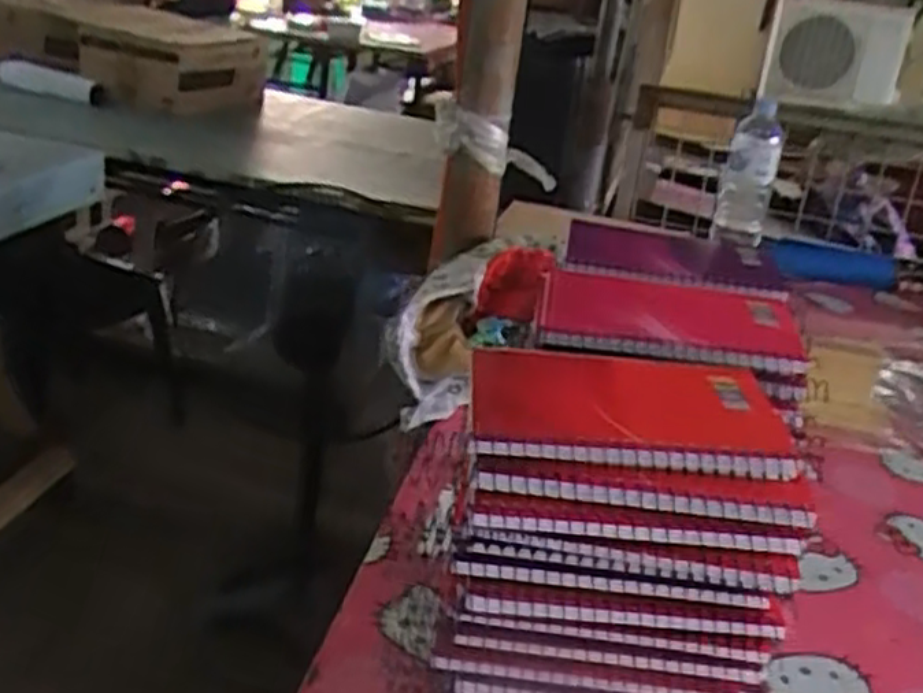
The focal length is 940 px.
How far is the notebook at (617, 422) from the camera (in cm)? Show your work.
Endpoints: (471, 397), (789, 428)
Real size ≈ 13.9 cm
Size in the image = sqrt((789 - 471)^2 + (428 - 397)^2) = 320 px
Distance from the camera = focal length * real size / size in the image = 940 * 13.9 / 320 = 40.8 cm
